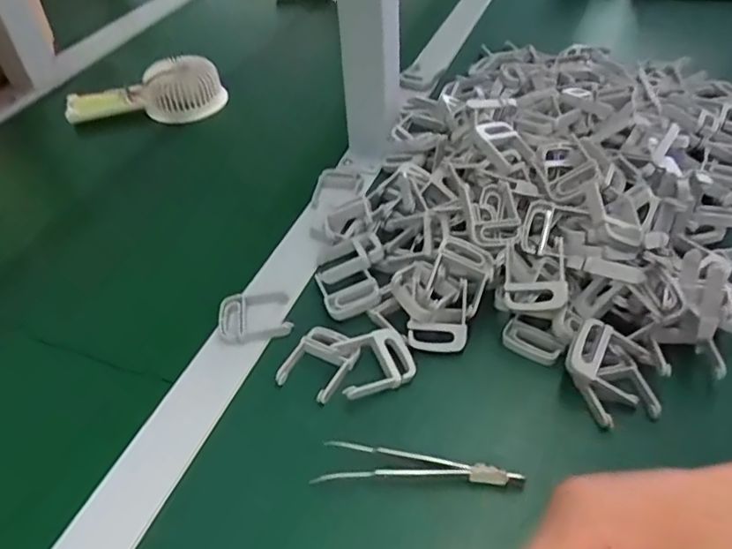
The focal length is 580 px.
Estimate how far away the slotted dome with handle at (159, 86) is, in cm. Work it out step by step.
Edges: (66, 96), (228, 95)
Actual span: about 18.0 cm
Span in the image = sqrt((228 - 66)^2 + (96 - 95)^2) = 162 px
Distance from the camera = focal length * actual span / span in the image = 580 * 18.0 / 162 = 64.4 cm
